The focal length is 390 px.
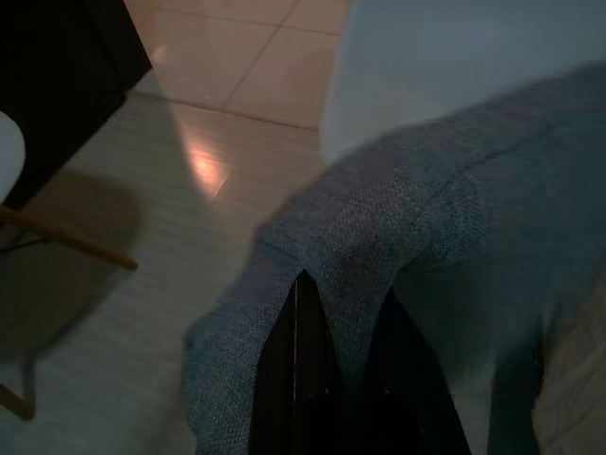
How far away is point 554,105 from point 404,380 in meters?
0.10

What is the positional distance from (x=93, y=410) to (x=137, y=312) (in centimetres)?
20.7

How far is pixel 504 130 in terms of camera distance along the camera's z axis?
0.363ft

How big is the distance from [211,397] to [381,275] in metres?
0.05

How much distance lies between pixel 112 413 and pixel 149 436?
92 mm

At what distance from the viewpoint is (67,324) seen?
86.4 cm

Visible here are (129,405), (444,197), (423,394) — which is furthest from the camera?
(129,405)

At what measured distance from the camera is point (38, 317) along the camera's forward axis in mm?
875

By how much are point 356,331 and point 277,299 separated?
0.100ft

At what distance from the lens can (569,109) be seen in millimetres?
119

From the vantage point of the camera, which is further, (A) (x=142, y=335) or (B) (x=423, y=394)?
(A) (x=142, y=335)

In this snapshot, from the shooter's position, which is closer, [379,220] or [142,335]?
[379,220]

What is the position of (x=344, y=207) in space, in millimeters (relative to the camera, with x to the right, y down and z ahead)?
(10, -5, 97)

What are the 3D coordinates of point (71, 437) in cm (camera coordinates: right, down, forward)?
(-45.8, 41.6, 77.2)

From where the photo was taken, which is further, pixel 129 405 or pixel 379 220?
pixel 129 405

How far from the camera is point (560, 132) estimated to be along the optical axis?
11.2 centimetres

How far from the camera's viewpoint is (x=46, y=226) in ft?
2.82

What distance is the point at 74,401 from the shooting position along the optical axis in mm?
799

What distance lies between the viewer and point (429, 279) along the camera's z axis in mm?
98

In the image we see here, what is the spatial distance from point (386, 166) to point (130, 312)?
2.917 feet

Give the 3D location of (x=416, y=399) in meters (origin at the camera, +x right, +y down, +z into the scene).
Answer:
(0.019, 0.029, 0.065)

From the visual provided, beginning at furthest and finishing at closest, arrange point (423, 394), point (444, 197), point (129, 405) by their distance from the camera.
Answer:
point (129, 405) → point (444, 197) → point (423, 394)

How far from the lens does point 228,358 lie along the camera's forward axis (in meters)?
0.10
